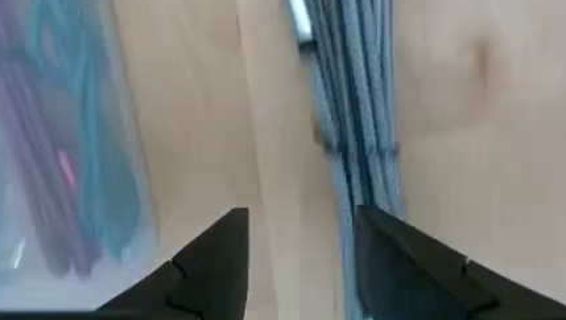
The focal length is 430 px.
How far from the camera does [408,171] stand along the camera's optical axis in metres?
0.141

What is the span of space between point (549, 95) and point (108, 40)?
14.6cm

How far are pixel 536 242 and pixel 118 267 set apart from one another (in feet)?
0.475

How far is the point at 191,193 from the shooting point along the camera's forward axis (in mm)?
158

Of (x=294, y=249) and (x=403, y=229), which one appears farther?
(x=294, y=249)

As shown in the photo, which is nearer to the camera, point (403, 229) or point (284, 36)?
point (403, 229)

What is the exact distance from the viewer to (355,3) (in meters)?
0.128

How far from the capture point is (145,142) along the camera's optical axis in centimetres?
15.9

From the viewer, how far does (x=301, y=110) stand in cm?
14.5

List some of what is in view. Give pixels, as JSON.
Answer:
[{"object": "bundled grey USB cable", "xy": [352, 107]}]

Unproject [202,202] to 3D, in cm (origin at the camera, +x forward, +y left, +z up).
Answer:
(15.8, 3.0, -1.6)

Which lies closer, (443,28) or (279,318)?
(443,28)

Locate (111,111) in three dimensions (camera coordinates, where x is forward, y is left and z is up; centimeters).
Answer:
(15.3, 6.3, 1.8)

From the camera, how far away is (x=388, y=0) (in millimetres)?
130

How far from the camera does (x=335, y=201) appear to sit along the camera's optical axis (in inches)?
5.74

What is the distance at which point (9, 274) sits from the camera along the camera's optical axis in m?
0.160

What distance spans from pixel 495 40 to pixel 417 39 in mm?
22

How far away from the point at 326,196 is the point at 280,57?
1.96 inches
